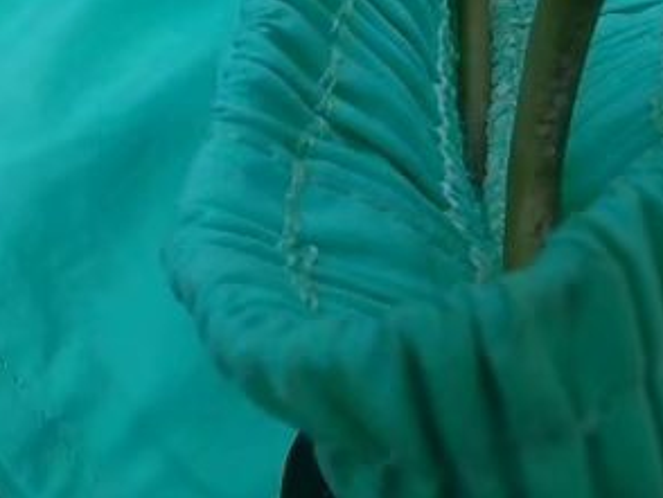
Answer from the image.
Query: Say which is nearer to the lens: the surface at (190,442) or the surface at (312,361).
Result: the surface at (312,361)
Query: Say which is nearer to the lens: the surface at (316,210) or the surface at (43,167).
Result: the surface at (316,210)
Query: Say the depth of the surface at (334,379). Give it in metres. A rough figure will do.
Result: ~0.06 metres
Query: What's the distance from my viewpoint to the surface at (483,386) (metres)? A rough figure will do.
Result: ~0.06 metres
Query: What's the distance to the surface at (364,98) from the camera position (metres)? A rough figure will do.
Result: ~0.08 metres
